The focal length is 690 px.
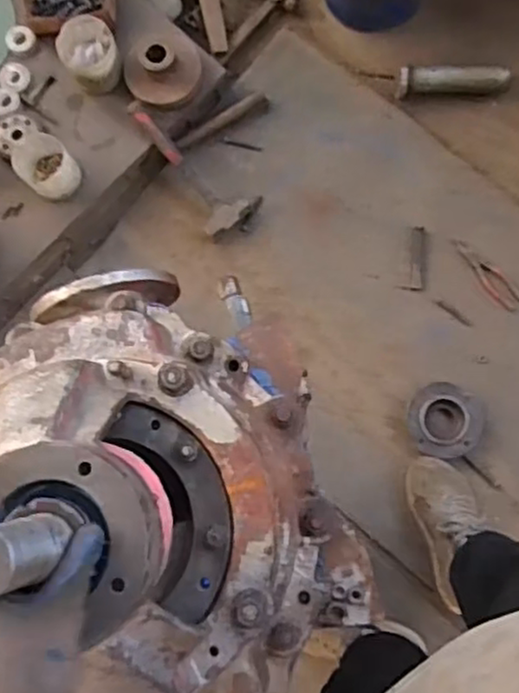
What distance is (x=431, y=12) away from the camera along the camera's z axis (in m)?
1.53

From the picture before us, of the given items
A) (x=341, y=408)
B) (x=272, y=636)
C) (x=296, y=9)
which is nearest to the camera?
(x=272, y=636)

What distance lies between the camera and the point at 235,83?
1549 mm

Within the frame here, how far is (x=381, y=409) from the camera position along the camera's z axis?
1.43 m

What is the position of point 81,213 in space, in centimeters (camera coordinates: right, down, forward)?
(-38.4, -28.7, 150.6)

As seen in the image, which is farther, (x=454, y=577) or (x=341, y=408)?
(x=341, y=408)

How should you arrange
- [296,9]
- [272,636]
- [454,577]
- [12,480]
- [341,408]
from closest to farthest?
[12,480]
[272,636]
[454,577]
[341,408]
[296,9]

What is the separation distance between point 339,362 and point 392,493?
0.29 metres

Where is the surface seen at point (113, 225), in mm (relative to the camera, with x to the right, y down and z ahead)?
(-318, -268, 1529)

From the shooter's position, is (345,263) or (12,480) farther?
(345,263)

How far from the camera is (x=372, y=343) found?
1.43 m

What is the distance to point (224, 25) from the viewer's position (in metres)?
1.56

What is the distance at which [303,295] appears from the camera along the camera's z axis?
1.45m

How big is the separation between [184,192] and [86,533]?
1.09 metres

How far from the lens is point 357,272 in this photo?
1.45 metres

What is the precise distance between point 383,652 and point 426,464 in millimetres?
354

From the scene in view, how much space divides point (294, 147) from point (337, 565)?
1.01 meters

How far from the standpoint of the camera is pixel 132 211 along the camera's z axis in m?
1.53

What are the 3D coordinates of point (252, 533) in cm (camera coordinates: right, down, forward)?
(-0.6, 17.5, 65.3)

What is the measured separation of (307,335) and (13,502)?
941mm

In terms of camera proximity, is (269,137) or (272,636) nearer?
(272,636)

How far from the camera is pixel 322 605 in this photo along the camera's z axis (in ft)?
2.41

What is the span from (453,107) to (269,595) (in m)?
1.26
